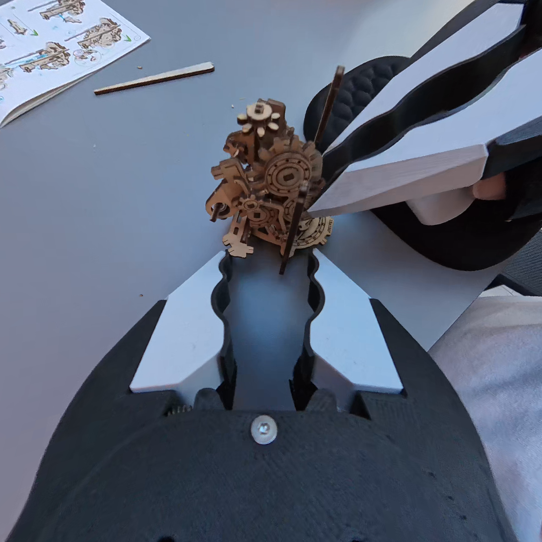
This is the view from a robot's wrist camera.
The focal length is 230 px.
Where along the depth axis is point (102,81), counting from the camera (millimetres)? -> 201 millimetres
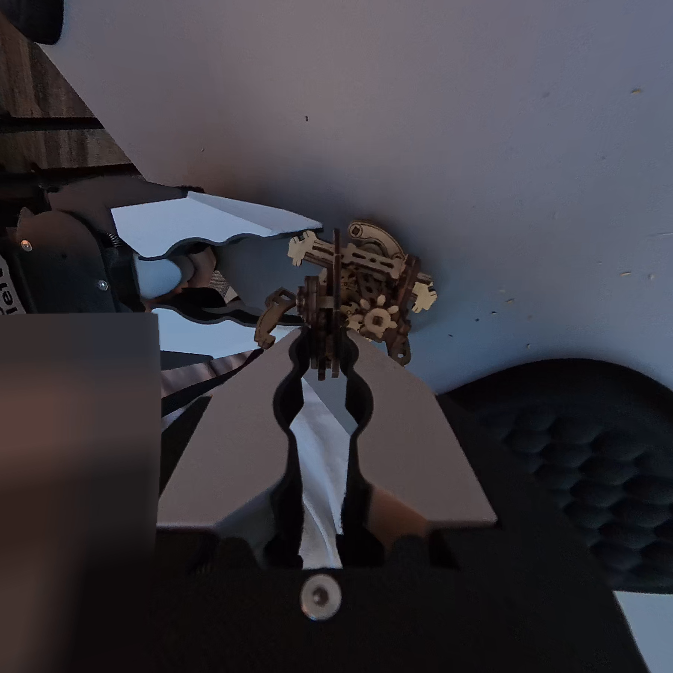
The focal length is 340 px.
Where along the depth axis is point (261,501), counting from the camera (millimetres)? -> 65 millimetres
